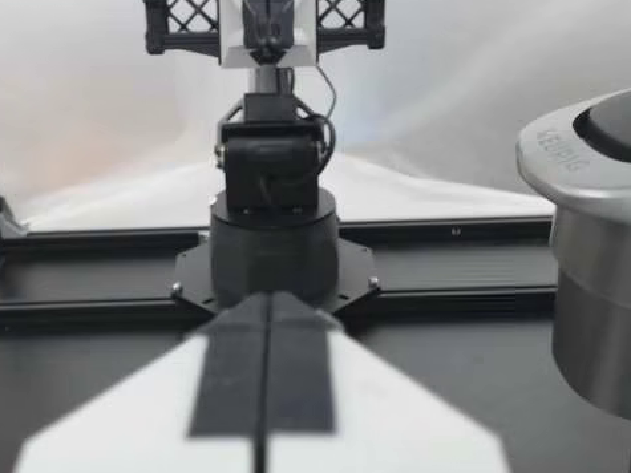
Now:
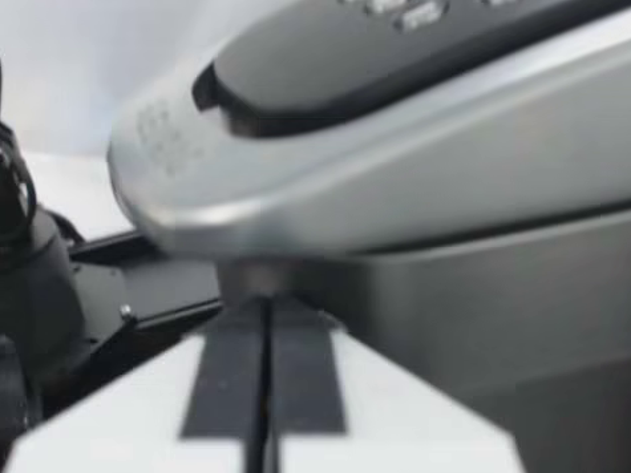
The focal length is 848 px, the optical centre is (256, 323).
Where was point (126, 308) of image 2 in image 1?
[375, 279]
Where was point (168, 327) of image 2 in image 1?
[400, 301]
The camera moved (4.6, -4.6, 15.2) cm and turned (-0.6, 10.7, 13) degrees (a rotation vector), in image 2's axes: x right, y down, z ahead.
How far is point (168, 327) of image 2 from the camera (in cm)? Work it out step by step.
In image 1: (400, 301)
Lens distortion: small
With the camera's turn undone = (400, 301) rotated by (0.6, -10.7, -13) degrees = (232, 279)
Disparity in x = 232 - 168 = 64 px
Pixels from centre = 232 - 256 = -24 px
Depth = (focal length · move right - pixels from centre · move ahead) / disparity = (848 · 4.6 - (-24) · 15.2) / 64 = (3900.8 - (-364.8)) / 64 = 4265.6 / 64 = 66.7 cm
